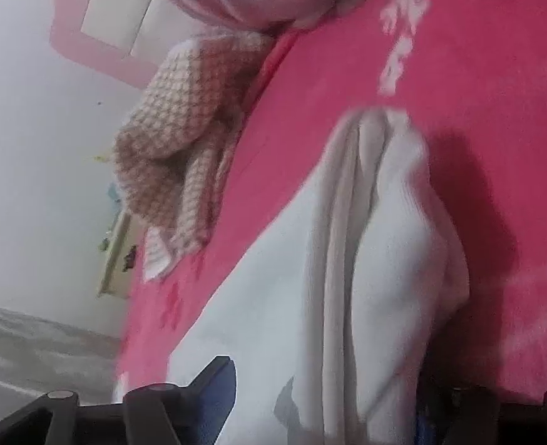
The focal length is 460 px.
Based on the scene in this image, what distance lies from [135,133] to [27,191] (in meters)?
1.46

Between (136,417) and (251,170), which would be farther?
(251,170)

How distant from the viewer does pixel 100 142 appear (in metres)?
1.65

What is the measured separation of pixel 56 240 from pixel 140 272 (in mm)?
1011

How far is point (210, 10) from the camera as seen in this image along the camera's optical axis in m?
0.41

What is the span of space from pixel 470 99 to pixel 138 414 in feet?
0.45

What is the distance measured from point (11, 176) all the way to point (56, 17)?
0.67m

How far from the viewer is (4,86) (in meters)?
1.48

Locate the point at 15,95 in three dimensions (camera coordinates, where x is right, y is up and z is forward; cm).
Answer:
(-96.1, 47.9, 150.1)

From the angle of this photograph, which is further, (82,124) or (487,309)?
(82,124)

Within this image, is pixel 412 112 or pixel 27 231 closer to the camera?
pixel 412 112

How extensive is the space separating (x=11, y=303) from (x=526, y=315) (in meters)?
1.97

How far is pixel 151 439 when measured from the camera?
7.3 cm

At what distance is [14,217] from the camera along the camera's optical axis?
168.6 centimetres

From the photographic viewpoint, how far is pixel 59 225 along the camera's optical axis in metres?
1.74

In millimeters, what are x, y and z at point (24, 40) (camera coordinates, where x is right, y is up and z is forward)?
(-872, 636, 1370)

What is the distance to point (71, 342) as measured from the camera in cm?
161.4

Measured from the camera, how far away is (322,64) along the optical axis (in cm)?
32.9

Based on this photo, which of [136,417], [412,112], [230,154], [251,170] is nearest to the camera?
[136,417]

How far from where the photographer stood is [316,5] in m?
0.36

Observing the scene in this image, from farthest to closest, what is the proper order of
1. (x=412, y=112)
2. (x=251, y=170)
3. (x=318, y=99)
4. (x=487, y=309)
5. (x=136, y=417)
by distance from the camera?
1. (x=251, y=170)
2. (x=318, y=99)
3. (x=412, y=112)
4. (x=487, y=309)
5. (x=136, y=417)

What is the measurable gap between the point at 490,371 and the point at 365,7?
25.8 centimetres

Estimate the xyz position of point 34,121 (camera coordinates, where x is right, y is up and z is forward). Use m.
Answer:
(-0.905, 0.388, 1.573)
